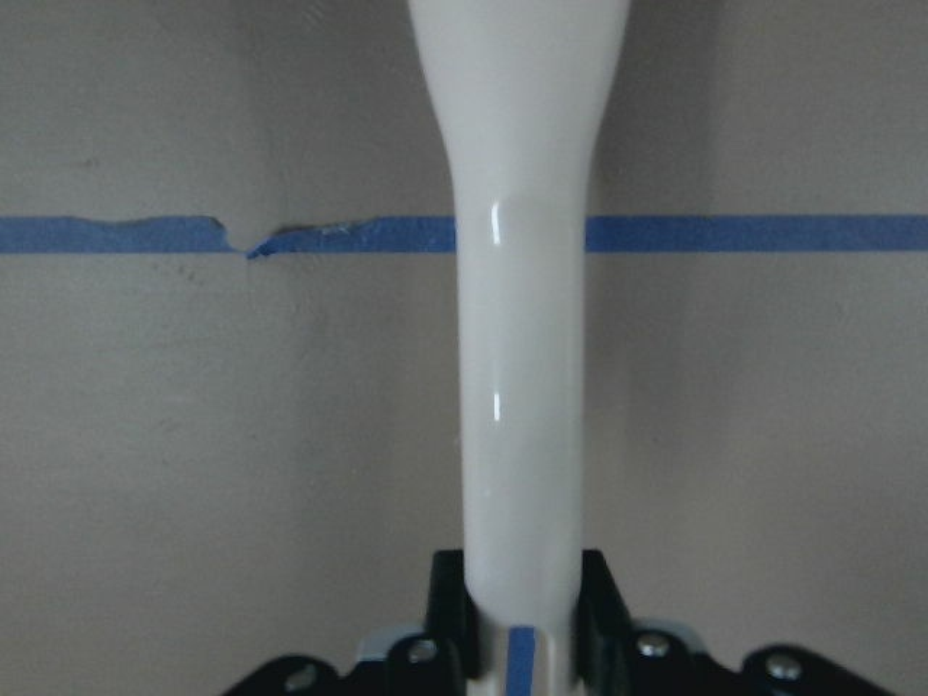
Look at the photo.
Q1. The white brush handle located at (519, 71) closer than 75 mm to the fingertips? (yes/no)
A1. no

